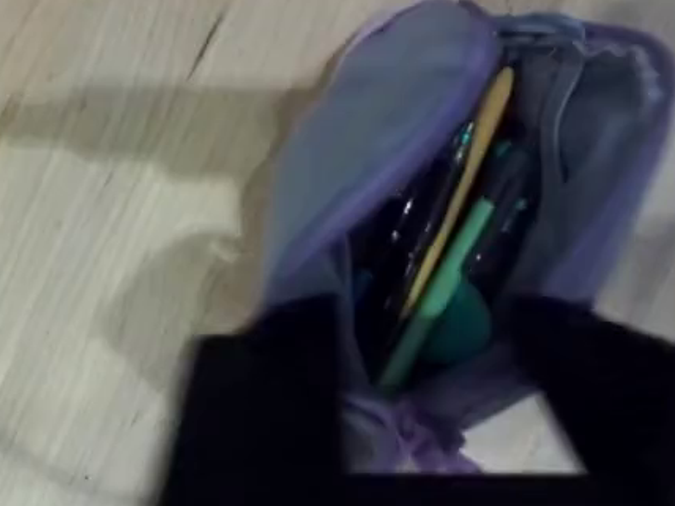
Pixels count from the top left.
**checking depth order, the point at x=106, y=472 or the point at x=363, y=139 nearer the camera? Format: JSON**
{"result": "point at x=363, y=139"}

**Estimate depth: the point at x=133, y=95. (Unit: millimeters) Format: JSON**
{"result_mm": 240}

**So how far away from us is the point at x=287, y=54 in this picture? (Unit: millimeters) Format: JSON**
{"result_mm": 253}

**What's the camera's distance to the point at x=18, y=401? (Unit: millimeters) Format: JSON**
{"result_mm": 240}

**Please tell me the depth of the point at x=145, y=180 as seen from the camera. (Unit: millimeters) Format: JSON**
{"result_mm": 244}

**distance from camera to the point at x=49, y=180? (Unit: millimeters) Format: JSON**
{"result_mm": 236}

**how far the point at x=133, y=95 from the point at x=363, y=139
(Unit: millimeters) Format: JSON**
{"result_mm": 109}

